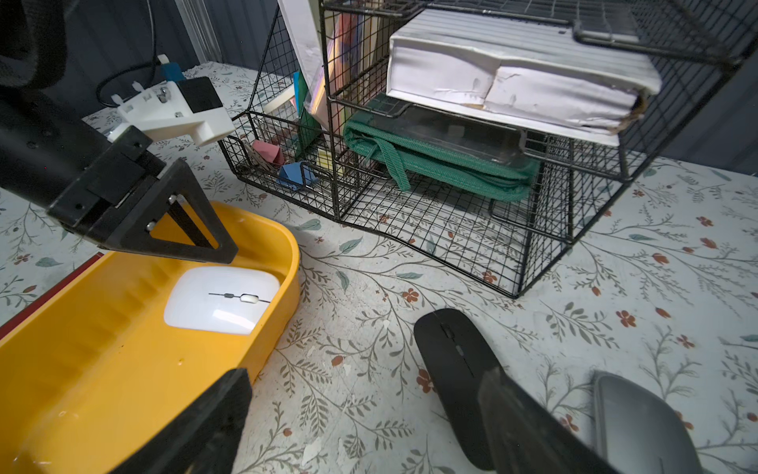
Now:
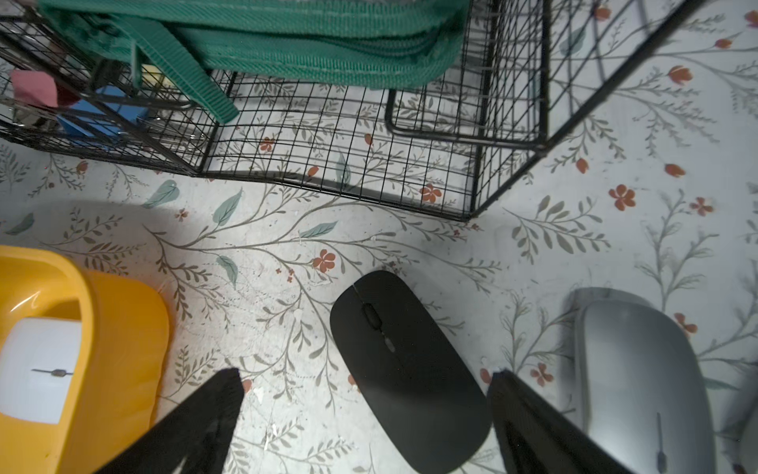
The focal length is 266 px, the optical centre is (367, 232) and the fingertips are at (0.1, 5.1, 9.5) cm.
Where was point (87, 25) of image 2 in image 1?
[353, 136]
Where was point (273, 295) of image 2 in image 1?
[370, 305]
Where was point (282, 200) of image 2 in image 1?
[387, 251]
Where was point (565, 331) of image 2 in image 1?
[587, 396]
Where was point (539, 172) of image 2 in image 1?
[565, 286]
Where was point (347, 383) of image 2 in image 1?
[415, 382]
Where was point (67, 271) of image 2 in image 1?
[291, 241]
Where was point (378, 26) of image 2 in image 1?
[498, 171]
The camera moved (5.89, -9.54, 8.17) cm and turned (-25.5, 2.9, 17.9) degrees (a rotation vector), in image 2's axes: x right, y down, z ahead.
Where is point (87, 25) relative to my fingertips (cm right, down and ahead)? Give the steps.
Match in image 1: (353, 136)
Lens distortion: small
With the camera's turn undone = (353, 136) rotated by (25.5, -2.9, -17.9) degrees = (271, -20)
Disparity in x = 271 - 87 = 184 px
Pixels from centre = 271 - 367 = -96 px
Depth = (focal length × move right - pixels from centre × move ahead) / disparity = (266 × 5.89 - (-96) × 8.17) / 184 = (1566.74 - (-784.32)) / 184 = 2351.06 / 184 = 12.8 cm
Right of the camera ≈ -13.6 cm
Down from the camera ≈ -9.3 cm
Offset = (right, down, depth) - fingertips = (-13.6, -9.3, 12.8) - (0.1, 5.1, 9.5) = (-13.7, -14.4, 3.3) cm
Between the fingers? no
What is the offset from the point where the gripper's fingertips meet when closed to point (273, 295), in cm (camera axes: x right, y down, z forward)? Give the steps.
Match in image 1: (370, 305)
Lens distortion: small
With the camera's turn undone = (370, 305) rotated by (25.5, -2.9, -17.9) degrees = (360, 184)
Disparity in y = 184 - 295 = -111 px
Pixels from centre = 184 - 232 = -48 px
Depth = (focal length × move down - pixels from centre × move ahead) / disparity = (266 × (-9.54) - (-48) × 8.17) / (-111) = (-2537.64 - (-392.16)) / (-111) = -2145.48 / (-111) = 19.3 cm
Right of the camera ≈ -6.9 cm
Down from the camera ≈ 4.3 cm
Offset = (right, down, depth) - fingertips = (-6.9, 4.3, 19.3) - (0.1, 5.1, 9.5) = (-7.0, -0.8, 9.8) cm
Between the fingers? no
